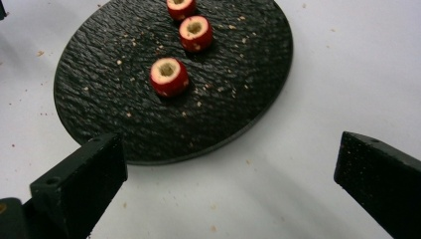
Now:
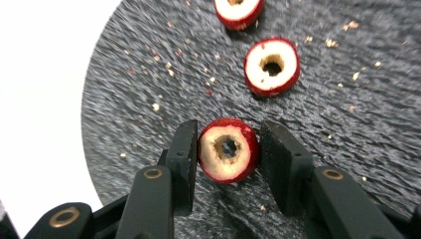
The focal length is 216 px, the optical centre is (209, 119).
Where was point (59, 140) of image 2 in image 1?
[28, 94]
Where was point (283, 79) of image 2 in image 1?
[200, 33]
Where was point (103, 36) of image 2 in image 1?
[91, 20]
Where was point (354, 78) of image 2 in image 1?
[243, 41]
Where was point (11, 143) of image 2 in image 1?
out of view
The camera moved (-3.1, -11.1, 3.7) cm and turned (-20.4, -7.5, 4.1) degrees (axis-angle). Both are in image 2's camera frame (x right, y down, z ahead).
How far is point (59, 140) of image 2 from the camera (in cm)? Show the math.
In image 1: (28, 94)
Lens distortion: small
Without the rotation = (28, 94) rotated by (20.4, 7.5, -4.1) degrees = (54, 29)
Parallax in y = 29 - 140 = -111 px
Pixels from centre = 29 - 119 = -90 px
Depth = (focal length · move down - pixels from centre · move ahead) / parallax = (216 · (-11.1) - (-90) · 3.7) / (-111) = (-2397.6 - (-333)) / (-111) = -2064.6 / (-111) = 18.6 cm
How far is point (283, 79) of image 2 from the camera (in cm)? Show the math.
In image 1: (200, 33)
Lens distortion: small
Without the rotation = (200, 33) rotated by (20.4, 7.5, -4.1) degrees = (219, -76)
Parallax in y = -76 - 79 = -155 px
Pixels from centre = -76 - 119 = -195 px
Depth = (focal length · move down - pixels from centre · move ahead) / parallax = (216 · (-11.1) - (-195) · 3.7) / (-155) = (-2397.6 - (-721.5)) / (-155) = -1676.1 / (-155) = 10.8 cm
